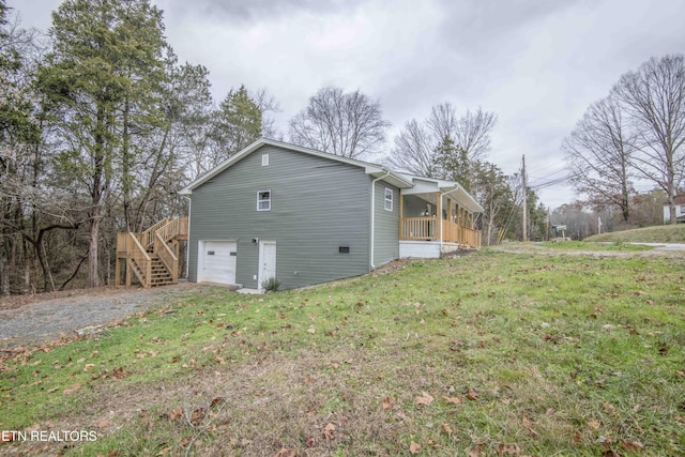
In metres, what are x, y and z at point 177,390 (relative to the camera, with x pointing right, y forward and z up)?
(-1.93, 3.49, -1.89)

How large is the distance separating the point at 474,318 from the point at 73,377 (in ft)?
19.4

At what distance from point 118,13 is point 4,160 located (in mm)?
8030

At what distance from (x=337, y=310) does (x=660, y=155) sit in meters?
29.0

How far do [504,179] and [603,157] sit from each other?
30.3ft

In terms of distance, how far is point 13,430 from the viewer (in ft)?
9.98

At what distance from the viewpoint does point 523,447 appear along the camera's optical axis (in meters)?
2.09

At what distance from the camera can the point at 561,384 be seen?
2.75 meters

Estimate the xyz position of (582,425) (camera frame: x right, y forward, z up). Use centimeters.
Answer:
(179, 222, -147)

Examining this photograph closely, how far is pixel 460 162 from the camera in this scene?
28.2m

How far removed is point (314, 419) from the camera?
8.72 ft

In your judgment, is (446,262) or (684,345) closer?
(684,345)

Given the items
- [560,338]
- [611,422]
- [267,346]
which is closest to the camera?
[611,422]

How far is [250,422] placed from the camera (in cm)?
271

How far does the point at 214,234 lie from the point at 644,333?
14447 millimetres

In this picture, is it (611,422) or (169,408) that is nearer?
(611,422)

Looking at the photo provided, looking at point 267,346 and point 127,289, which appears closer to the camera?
point 267,346

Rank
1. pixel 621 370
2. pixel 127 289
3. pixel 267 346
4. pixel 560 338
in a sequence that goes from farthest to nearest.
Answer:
pixel 127 289 → pixel 267 346 → pixel 560 338 → pixel 621 370

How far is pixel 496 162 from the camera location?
3197cm

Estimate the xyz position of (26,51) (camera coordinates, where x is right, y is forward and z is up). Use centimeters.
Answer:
(-1160, 1095, 648)

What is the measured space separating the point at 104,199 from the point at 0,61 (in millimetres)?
6765

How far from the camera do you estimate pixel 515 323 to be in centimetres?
431

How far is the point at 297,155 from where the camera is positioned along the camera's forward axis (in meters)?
12.4
